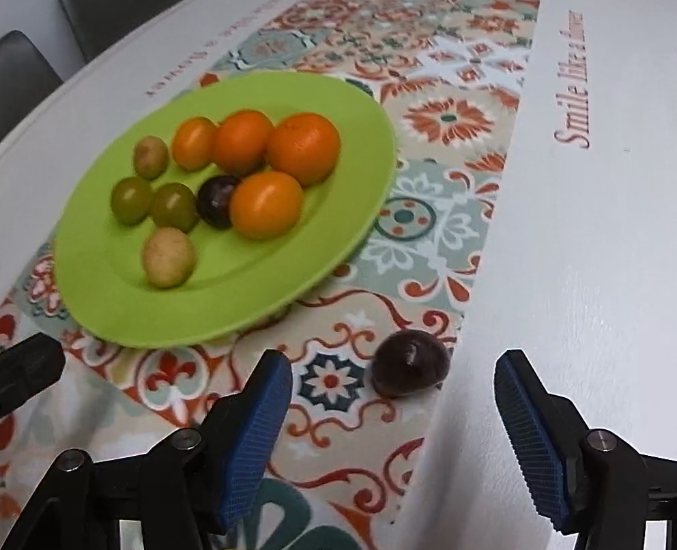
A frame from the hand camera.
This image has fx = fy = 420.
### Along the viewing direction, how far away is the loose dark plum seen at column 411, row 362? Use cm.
14.4 centimetres

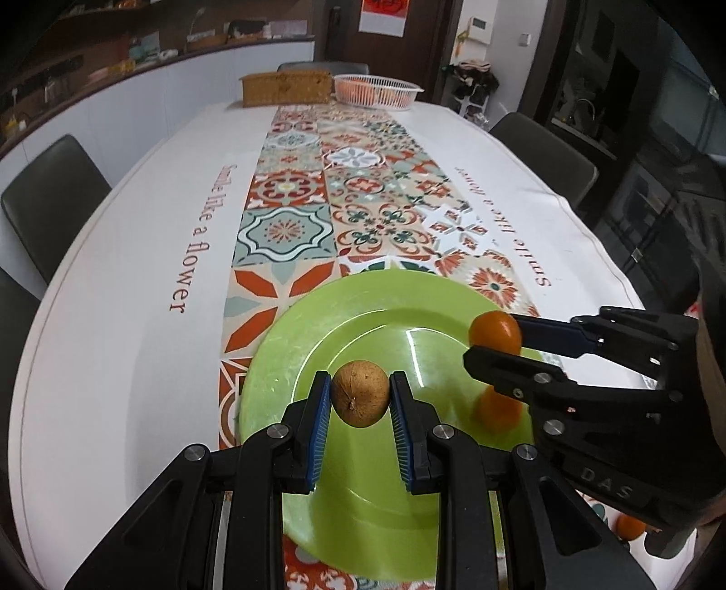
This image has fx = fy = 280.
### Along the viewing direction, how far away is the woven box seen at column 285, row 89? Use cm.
56.4 centimetres

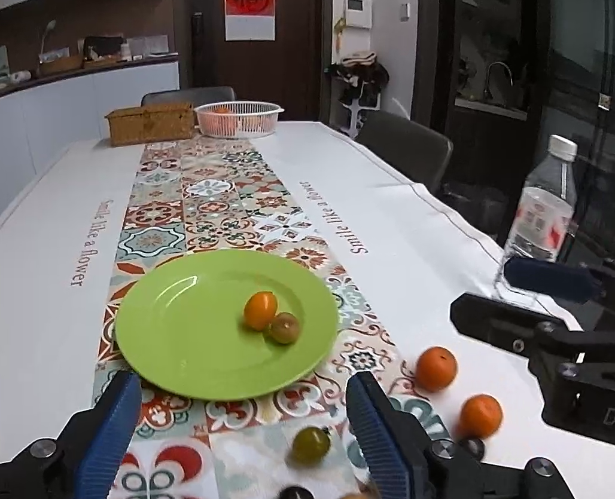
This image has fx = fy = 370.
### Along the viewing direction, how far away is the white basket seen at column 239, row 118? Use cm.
96.3 centimetres

